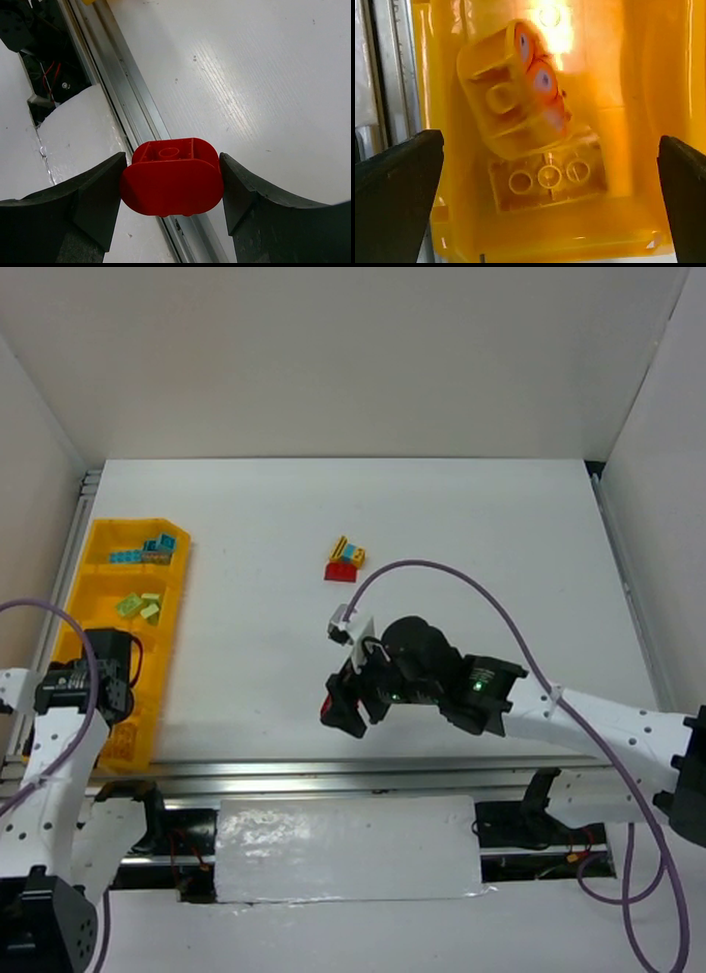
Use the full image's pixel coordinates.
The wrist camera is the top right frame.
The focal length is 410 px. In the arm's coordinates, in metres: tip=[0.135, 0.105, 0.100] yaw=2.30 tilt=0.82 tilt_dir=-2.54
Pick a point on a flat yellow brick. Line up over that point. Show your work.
Flat yellow brick: pixel (550, 176)
Going straight down, the gripper lands at: (538, 126)
Offset right in the image ~ 0.008 m
Offset up in the image ~ -0.031 m
Image right, in the arm's axes = (cos(yaw), sin(yaw)) = (cos(2.30), sin(2.30)) = (-0.666, 0.746)
Image up, in the arm's axes = (-sin(yaw), cos(yaw)) = (-0.746, -0.666)
Move = offset right * image right + offset up * image up = 0.008 * (-0.666, 0.746) + (-0.031) * (-0.746, -0.666) = (0.018, 0.027) m
Goal = tip + move = (0.135, 0.105) + (0.018, 0.027) = (0.153, 0.132) m
Distance to move = sqrt(0.018**2 + 0.027**2) = 0.032 m
Lined up before the move (within 0.02 m)? 0.032 >= 0.02, so no
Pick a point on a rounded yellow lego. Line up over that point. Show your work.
Rounded yellow lego: pixel (512, 90)
Going straight down, the gripper lands at: (538, 126)
Offset right in the image ~ -0.012 m
Offset up in the image ~ 0.017 m
Image right, in the arm's axes = (cos(yaw), sin(yaw)) = (cos(2.30), sin(2.30)) = (-0.666, 0.746)
Image up, in the arm's axes = (-sin(yaw), cos(yaw)) = (-0.746, -0.666)
Move = offset right * image right + offset up * image up = -0.012 * (-0.666, 0.746) + 0.017 * (-0.746, -0.666) = (-0.005, -0.020) m
Goal = tip + move = (0.135, 0.105) + (-0.005, -0.020) = (0.130, 0.085) m
Distance to move = sqrt((-0.005)**2 + (-0.020)**2) = 0.021 m
Lined up before the move (within 0.02 m)? 0.021 >= 0.02, so no
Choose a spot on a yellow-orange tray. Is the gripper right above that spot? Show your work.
Yellow-orange tray: pixel (445, 250)
Going straight down, the gripper lands at: (538, 126)
Offset right in the image ~ -0.041 m
Offset up in the image ~ -0.050 m
Image right, in the arm's axes = (cos(yaw), sin(yaw)) = (cos(2.30), sin(2.30)) = (-0.666, 0.746)
Image up, in the arm's axes = (-sin(yaw), cos(yaw)) = (-0.746, -0.666)
Move = offset right * image right + offset up * image up = -0.041 * (-0.666, 0.746) + (-0.050) * (-0.746, -0.666) = (0.065, 0.003) m
Goal = tip + move = (0.135, 0.105) + (0.065, 0.003) = (0.200, 0.108) m
Distance to move = sqrt(0.065**2 + 0.003**2) = 0.065 m
Lined up (within 0.02 m)? 0.065 >= 0.02, so no
